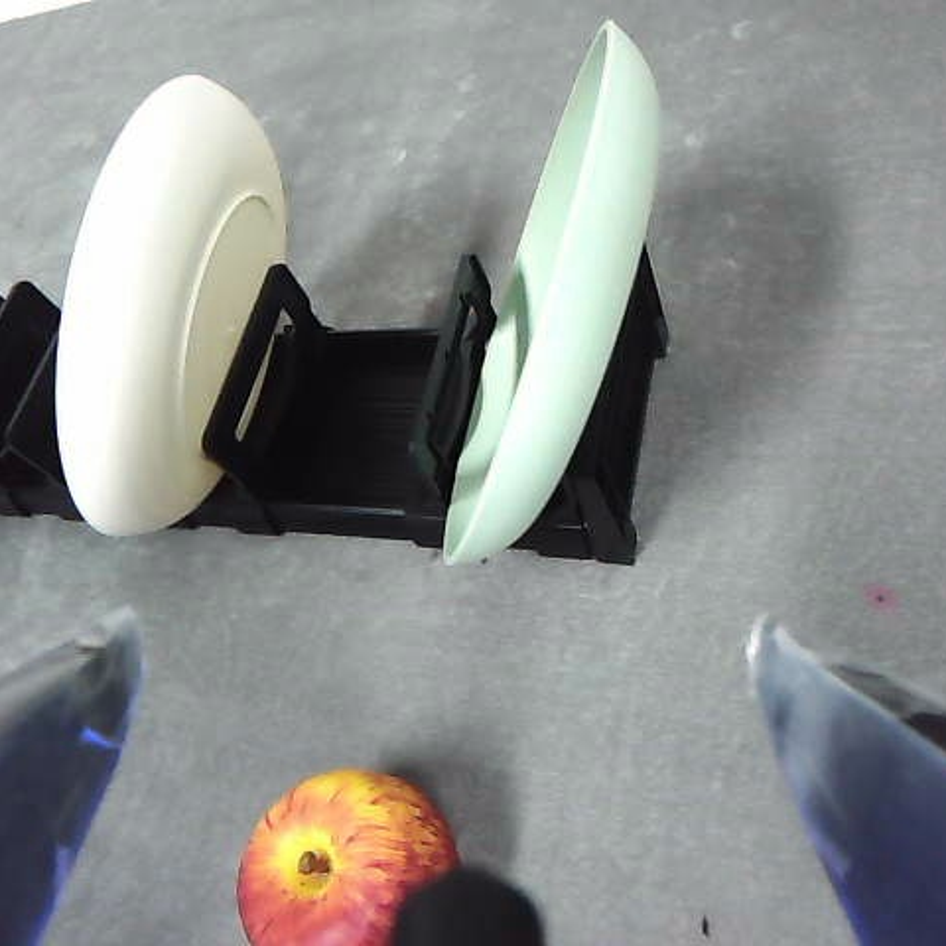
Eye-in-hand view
Q1. Which direction, left or right, aligns the end effector with the apple at (351,838)?
A1. Hmm, left.

Q2. What's the along-axis gap between the gripper tips and the apple at (351,838)?
A2. Approximately 4.4 inches.

Q3. For alignment with the apple at (351,838), how much vertical motion in the tool frame does the gripper need?
A3. 5.7 inches down.

